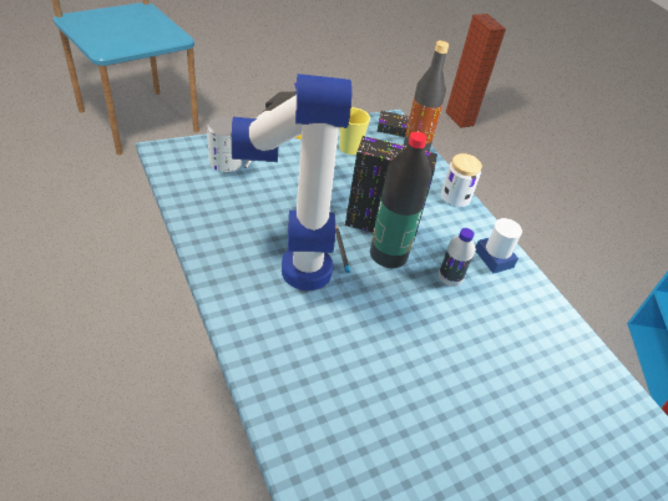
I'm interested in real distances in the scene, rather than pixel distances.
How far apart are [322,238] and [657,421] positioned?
73.3cm

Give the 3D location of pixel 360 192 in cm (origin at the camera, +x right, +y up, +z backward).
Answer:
(5.9, 12.6, -124.2)

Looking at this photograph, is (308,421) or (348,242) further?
(348,242)

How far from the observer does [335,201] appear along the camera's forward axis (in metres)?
1.38

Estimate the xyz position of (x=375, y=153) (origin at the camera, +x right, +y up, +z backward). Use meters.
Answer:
(0.087, 0.199, -1.176)

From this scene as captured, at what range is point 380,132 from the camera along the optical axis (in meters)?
1.61

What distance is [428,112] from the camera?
145.4 centimetres

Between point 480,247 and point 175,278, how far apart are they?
1.34 meters

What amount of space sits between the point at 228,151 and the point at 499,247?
655mm

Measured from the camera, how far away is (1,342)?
6.484ft

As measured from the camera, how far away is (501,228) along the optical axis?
1.22 meters

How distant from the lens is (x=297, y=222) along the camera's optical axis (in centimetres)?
108.1

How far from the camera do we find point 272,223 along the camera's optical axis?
51.07 inches

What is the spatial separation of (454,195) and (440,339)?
424mm

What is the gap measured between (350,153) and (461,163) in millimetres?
310

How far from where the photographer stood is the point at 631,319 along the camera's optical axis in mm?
2287

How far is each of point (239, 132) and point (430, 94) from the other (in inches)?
21.85

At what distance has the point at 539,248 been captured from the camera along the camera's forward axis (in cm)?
259.1

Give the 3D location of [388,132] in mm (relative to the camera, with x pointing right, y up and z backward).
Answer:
(153, 331, -1603)
